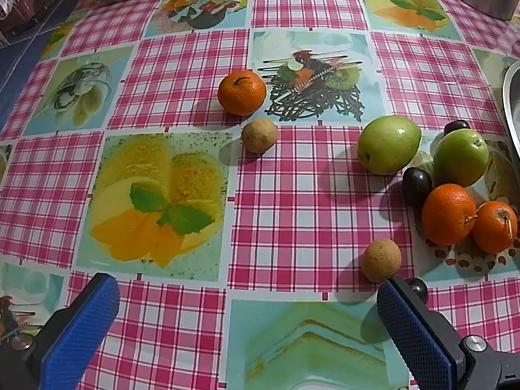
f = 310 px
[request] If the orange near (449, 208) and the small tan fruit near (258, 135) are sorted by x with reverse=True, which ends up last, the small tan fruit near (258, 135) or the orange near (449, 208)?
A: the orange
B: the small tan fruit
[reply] B
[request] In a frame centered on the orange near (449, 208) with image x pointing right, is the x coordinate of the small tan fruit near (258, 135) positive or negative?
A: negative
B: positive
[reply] A
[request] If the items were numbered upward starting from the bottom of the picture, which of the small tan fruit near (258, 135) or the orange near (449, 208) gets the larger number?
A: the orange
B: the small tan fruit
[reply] B
